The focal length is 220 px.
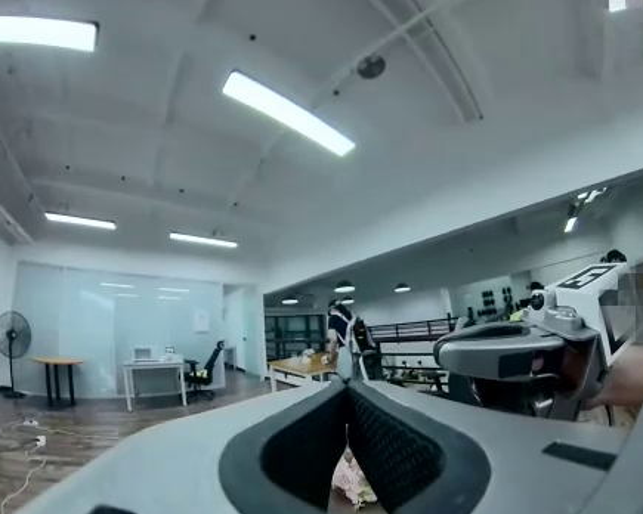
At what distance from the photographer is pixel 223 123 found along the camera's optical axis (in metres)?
2.543

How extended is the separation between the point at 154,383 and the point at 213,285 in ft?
7.463

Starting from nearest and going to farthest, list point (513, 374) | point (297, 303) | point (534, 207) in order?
point (513, 374)
point (534, 207)
point (297, 303)

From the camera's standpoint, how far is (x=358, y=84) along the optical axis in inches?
82.37

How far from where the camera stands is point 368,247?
10.033 ft

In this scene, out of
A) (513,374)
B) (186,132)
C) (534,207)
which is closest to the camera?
(513,374)

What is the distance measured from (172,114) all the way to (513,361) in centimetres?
346.6

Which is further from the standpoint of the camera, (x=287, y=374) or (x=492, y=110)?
(x=287, y=374)

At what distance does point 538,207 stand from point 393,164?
184.5cm

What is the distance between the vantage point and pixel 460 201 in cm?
216.9

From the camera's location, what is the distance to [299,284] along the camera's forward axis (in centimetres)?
425.6

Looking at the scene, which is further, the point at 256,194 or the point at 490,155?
the point at 256,194

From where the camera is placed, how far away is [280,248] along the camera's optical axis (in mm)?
4779

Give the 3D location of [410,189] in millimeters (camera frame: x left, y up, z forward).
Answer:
(-1111, 865, 2653)

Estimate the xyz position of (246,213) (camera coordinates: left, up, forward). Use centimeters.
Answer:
(150.7, 87.7, 436.3)

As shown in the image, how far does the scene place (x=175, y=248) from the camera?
4283 millimetres

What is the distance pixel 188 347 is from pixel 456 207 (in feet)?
16.488

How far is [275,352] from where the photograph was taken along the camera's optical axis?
5.213 metres

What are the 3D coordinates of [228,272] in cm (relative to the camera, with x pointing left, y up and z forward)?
(209.5, -33.5, 485.7)

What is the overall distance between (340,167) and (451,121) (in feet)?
5.582

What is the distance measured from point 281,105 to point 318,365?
265.8cm

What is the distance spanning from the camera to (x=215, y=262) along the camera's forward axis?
4.737 metres

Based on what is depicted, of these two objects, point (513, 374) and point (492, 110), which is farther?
point (492, 110)
